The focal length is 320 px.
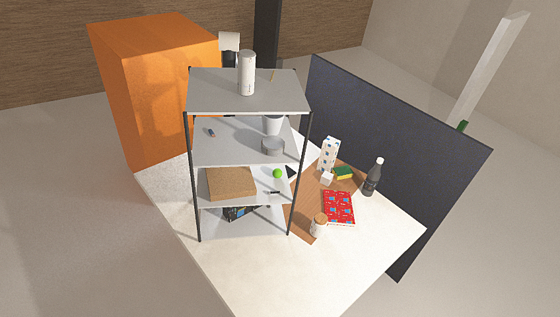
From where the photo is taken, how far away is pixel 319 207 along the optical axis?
152.2 cm

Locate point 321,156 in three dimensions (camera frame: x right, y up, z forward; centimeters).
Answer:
(21.5, 0.9, 164.5)

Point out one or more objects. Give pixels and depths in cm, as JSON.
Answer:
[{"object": "jar", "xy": [318, 224], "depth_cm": 132.8}, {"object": "box", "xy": [328, 154], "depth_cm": 161.1}, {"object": "cup", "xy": [271, 123], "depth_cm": 114.9}, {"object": "can", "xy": [245, 72], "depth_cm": 93.5}]

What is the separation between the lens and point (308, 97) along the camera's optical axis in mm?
2147

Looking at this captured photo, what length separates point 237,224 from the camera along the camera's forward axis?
138.7 cm

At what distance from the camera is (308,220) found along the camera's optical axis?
1.454 metres

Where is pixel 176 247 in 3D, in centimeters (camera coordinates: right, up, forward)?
(-72.4, -62.7, 221.1)

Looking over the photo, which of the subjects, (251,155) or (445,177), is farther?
(445,177)

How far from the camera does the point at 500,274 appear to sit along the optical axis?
7.598 ft

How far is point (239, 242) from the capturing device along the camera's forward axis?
1331mm

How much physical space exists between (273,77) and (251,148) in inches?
10.35

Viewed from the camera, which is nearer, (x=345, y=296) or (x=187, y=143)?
(x=187, y=143)

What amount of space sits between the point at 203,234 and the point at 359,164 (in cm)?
111.8

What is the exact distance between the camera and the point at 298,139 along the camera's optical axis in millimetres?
1903

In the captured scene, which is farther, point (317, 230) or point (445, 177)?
point (445, 177)

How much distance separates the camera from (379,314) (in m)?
2.009

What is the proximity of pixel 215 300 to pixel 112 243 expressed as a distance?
845mm

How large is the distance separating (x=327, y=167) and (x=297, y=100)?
72.0cm
